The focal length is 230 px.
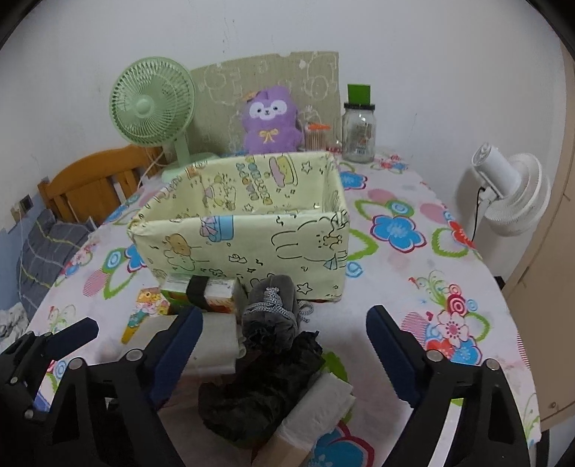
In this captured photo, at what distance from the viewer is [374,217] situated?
320mm

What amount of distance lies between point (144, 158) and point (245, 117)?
381mm

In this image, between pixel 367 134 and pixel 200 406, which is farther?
pixel 367 134

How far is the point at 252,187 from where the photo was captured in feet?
0.986

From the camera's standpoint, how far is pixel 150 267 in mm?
201

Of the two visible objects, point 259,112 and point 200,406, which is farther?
point 259,112

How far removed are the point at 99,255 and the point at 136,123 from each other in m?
0.286

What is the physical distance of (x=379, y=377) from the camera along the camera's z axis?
0.147 m

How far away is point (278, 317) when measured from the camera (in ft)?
0.479

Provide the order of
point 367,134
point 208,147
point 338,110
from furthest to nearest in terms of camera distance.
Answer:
point 208,147 > point 338,110 > point 367,134

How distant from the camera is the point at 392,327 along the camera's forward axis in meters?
0.086

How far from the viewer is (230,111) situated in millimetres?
574

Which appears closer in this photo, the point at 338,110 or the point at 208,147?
the point at 338,110

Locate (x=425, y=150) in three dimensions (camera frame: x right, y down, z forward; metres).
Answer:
(0.425, -0.260, 0.584)

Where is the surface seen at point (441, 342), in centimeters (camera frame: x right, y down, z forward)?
(14.2, 9.8, 15.8)

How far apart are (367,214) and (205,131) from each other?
1.766ft

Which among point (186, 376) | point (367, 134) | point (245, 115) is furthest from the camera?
point (245, 115)

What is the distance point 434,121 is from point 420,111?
57mm

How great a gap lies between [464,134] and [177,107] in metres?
0.802

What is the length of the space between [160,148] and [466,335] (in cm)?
84.0

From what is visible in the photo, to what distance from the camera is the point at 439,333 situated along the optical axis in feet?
0.544

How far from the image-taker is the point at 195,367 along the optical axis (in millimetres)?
118

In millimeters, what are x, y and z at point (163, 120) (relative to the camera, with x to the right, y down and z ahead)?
(-257, -242, 391)
